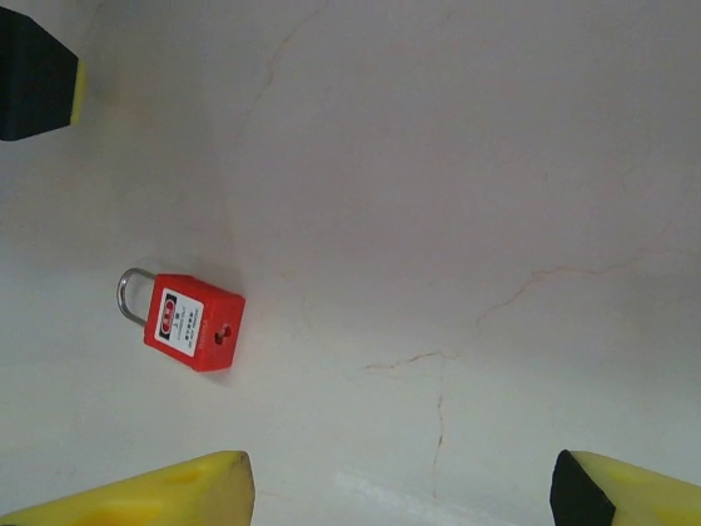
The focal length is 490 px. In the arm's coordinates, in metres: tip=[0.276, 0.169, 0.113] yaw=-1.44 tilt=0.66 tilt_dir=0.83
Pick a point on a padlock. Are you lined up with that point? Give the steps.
Padlock: pixel (193, 322)
Spot straight below the gripper: (524, 397)
Gap right in the picture ≈ -0.155 m
Gap up in the picture ≈ 0.027 m
Picture right, in the arm's axes = (cos(yaw), sin(yaw)) = (cos(-1.44), sin(-1.44)) = (0.130, -0.991)
Picture up, in the arm's axes = (-sin(yaw), cos(yaw)) = (0.991, 0.130)
Move = gap right · picture right + gap up · picture up = -0.155 · (0.130, -0.991) + 0.027 · (0.991, 0.130) = (0.007, 0.157) m
Goal = tip + move = (0.276, 0.169) + (0.007, 0.157) = (0.283, 0.326) m
Length of the move = √(0.007² + 0.157²) = 0.157 m
Lined up (within 0.02 m)? 0.157 ≥ 0.02, so no
